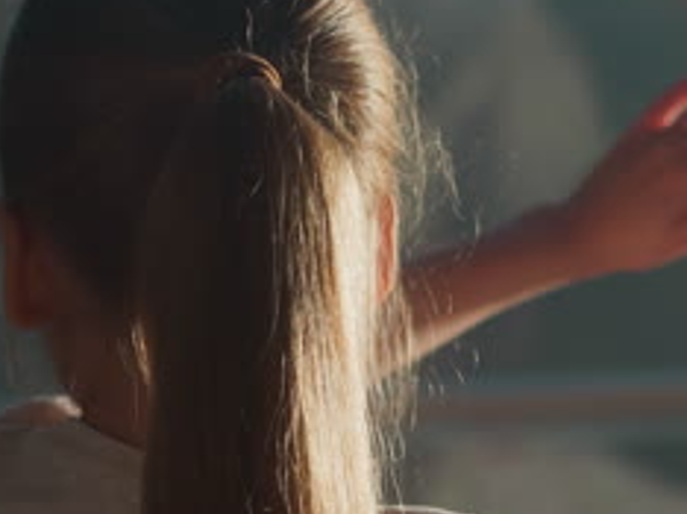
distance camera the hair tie 122 cm
